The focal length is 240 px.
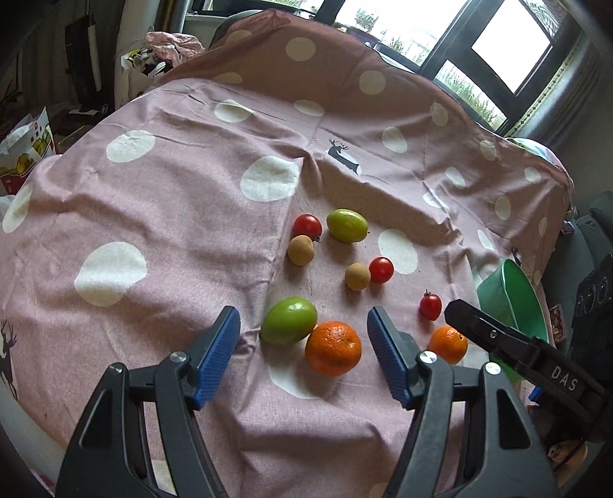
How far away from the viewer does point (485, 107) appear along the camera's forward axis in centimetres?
91.1

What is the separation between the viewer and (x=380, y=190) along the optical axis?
0.955 feet

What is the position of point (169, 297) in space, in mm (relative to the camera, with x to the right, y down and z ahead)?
(-93, 31, 137)

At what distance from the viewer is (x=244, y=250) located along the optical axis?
0.586 feet

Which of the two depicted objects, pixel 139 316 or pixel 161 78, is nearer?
pixel 139 316

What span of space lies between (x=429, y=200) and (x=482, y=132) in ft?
1.353

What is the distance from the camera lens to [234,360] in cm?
12.6

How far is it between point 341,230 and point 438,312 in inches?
5.77

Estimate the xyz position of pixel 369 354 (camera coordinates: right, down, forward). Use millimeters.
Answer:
(56, 94, 193)

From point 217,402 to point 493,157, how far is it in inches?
31.12

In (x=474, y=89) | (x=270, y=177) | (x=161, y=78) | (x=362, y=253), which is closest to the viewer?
(x=270, y=177)

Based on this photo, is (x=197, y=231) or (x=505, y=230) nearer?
(x=197, y=231)

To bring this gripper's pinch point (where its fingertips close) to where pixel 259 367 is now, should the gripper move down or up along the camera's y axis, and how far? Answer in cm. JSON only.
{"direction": "down", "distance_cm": 4.3}

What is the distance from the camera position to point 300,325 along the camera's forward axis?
158mm

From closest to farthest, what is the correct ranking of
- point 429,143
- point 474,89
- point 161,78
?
point 161,78, point 429,143, point 474,89

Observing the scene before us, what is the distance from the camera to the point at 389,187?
36.4 cm

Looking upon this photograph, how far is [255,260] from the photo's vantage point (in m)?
0.172

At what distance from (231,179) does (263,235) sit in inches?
3.48

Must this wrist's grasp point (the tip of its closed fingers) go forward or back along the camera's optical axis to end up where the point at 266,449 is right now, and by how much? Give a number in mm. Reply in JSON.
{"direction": "back", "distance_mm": 28}

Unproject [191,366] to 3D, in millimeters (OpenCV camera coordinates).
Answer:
(-42, 42, 71)

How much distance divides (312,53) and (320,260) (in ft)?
1.609

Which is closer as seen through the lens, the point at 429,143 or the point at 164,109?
the point at 164,109

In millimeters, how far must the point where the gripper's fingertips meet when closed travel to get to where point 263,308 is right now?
37

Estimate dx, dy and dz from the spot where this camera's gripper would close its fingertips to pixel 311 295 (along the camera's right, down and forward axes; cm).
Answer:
(0.4, 0.5, 7.7)

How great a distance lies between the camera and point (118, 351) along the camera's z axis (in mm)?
114

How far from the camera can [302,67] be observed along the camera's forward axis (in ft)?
1.358

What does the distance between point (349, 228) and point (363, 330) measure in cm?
10.3
